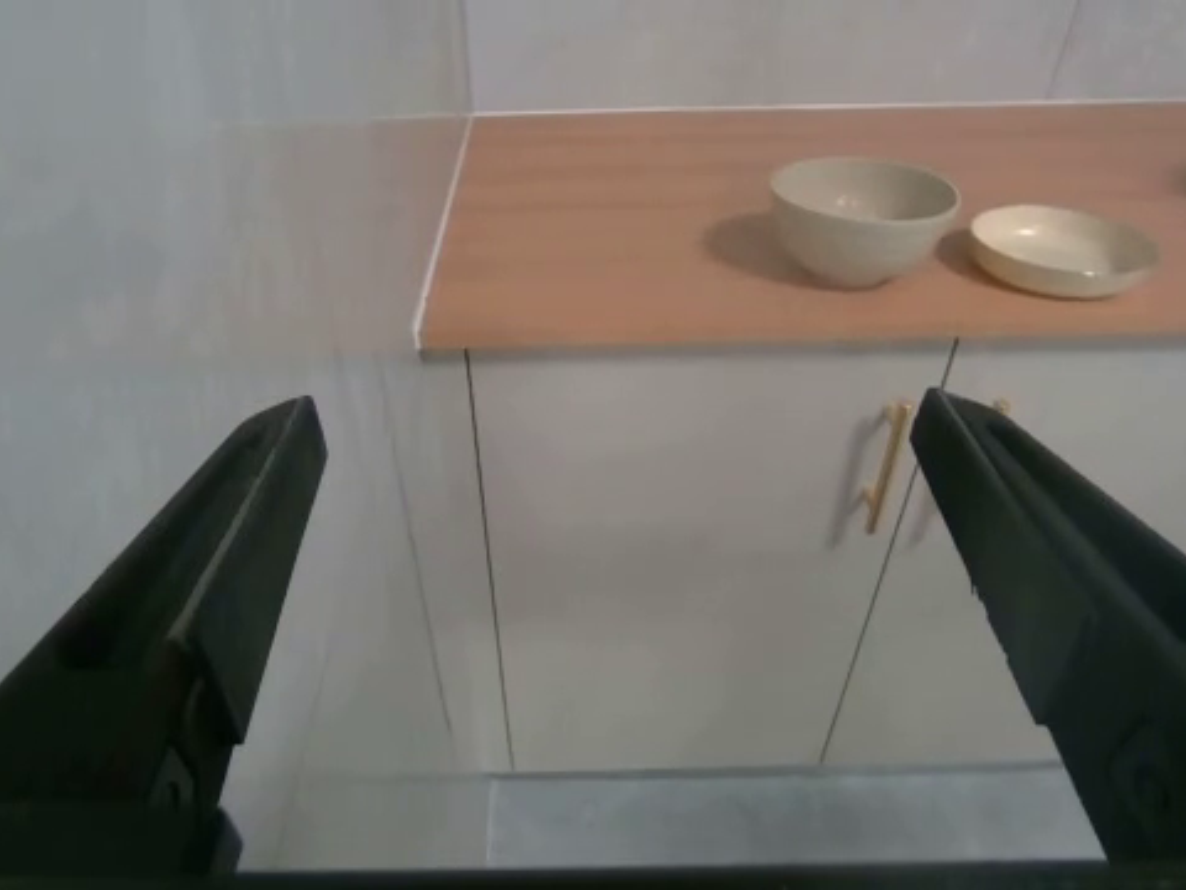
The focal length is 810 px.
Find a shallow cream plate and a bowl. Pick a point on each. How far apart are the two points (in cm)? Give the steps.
Shallow cream plate: pixel (1068, 270), depth ≈ 59.6 cm
Bowl: pixel (831, 218), depth ≈ 57.9 cm
Offset across the image ≈ 18.7 cm
Depth offset = 59.6 - 57.9 = 1.7 cm
Straight-line distance = √(offset across the image² + depth offset²) = √(18.7² + 1.7²) = 18.8 cm
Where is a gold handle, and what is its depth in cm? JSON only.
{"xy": [893, 411], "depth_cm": 63.8}
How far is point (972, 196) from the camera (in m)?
0.784
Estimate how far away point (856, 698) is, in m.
0.894
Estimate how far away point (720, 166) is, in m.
0.849
